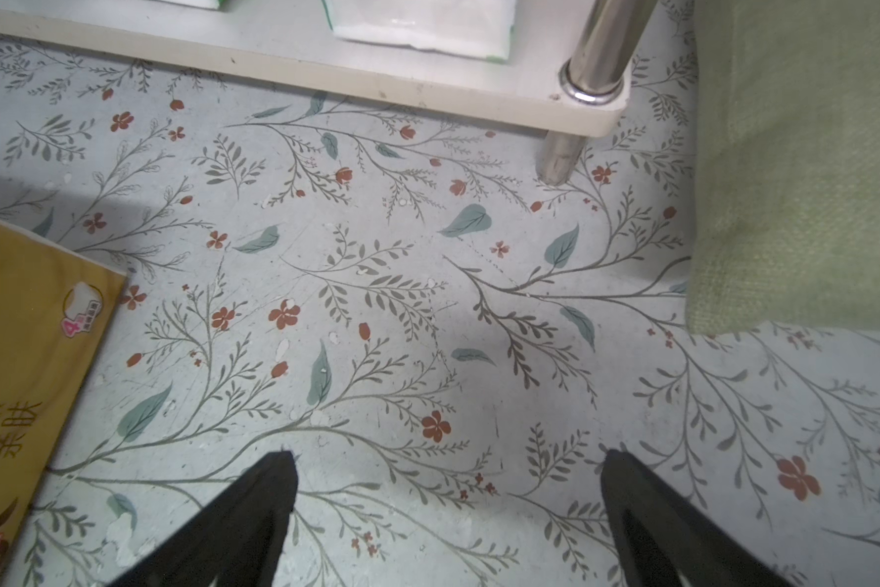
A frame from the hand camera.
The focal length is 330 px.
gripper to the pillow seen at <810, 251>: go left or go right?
right
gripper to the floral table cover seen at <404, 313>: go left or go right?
left
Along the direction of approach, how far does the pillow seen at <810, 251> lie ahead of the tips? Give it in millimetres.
It's 43 mm.
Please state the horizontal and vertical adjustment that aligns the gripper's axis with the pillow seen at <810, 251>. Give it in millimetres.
You'd move 121 mm to the right and 47 mm up.
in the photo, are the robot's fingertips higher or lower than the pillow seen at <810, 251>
The robot's fingertips are lower in the photo.
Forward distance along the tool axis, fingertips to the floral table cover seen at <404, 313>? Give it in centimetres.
Roughly 10.6 cm ahead of the tips.
